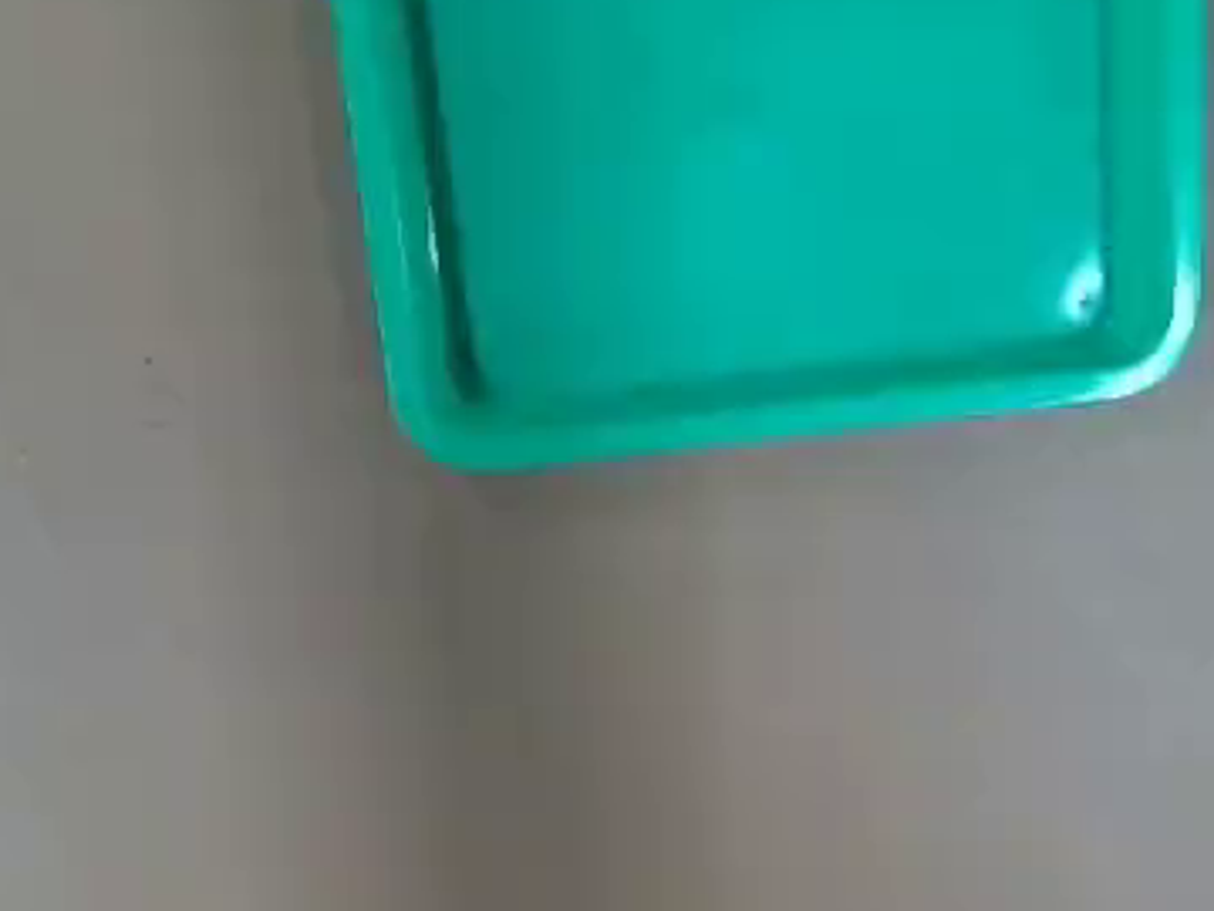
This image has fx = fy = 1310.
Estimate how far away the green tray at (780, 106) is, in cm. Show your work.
Real span ≈ 33.7 cm
Opposite edges: (352, 128), (1202, 128)
Apparent span = 1202 - 352 = 850 px
Distance from the camera = focal length · real span / apparent span = 1310 · 33.7 / 850 = 51.9 cm
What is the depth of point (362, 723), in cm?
59.3
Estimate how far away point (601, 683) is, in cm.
59.0
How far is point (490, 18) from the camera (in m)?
0.522
